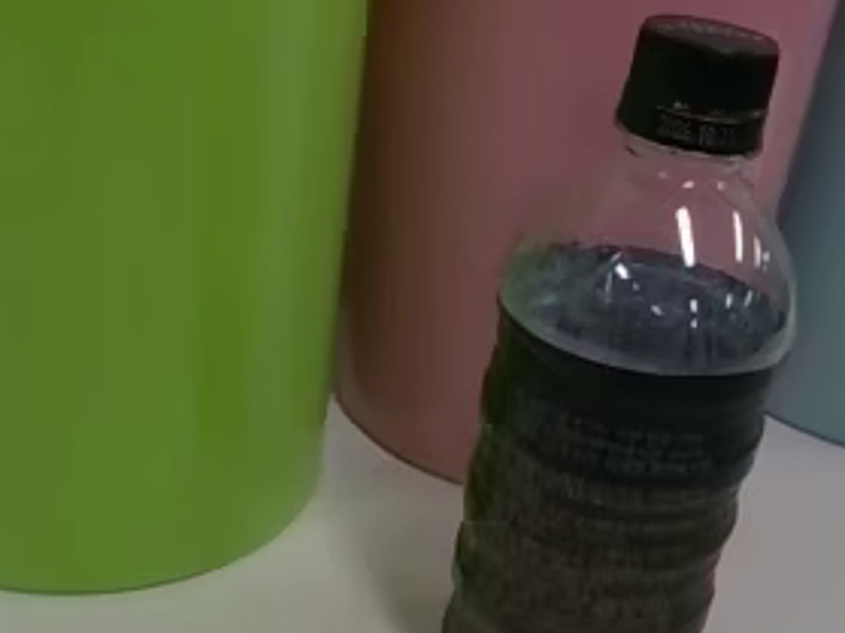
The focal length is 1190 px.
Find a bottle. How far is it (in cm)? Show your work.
Location: (625, 386)
Edges: (494, 346), (761, 428)
Size in pixels = sqrt((761 - 494)^2 + (428 - 346)^2) = 279 px
Physical size ≈ 6.4 cm
Depth = focal length * physical size / size in pixels = 1190 * 6.4 / 279 = 27.3 cm
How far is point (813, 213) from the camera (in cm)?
44.0
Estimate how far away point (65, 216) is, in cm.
28.1
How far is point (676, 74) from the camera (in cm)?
24.0
